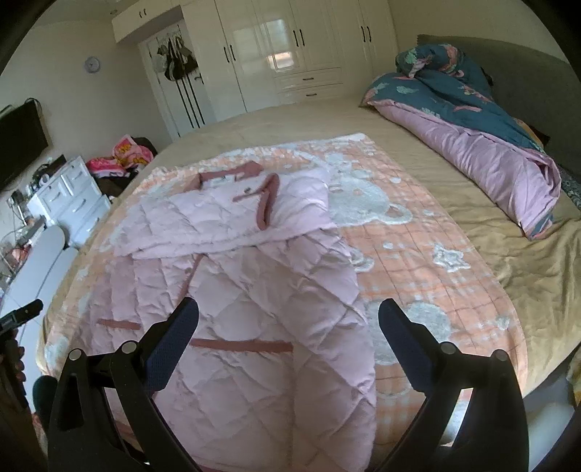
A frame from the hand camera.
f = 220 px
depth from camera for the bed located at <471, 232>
The bed located at <471, 232> appears at a camera distance of 0.314 m.
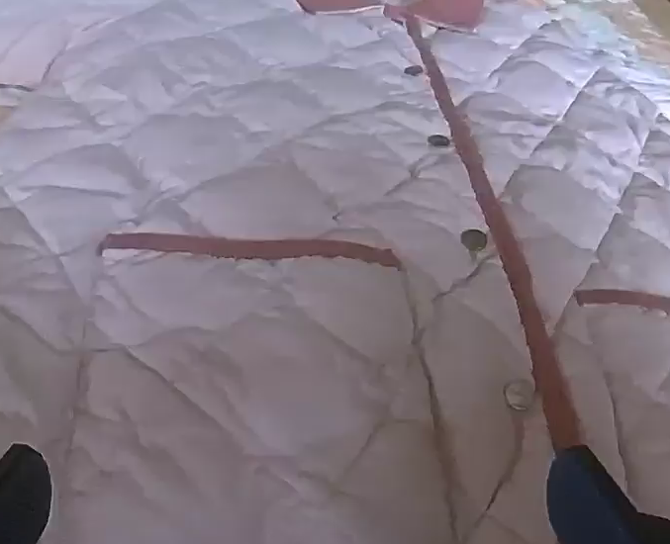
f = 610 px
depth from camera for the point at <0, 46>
The point at <0, 46> appears at a camera distance of 0.377 m.
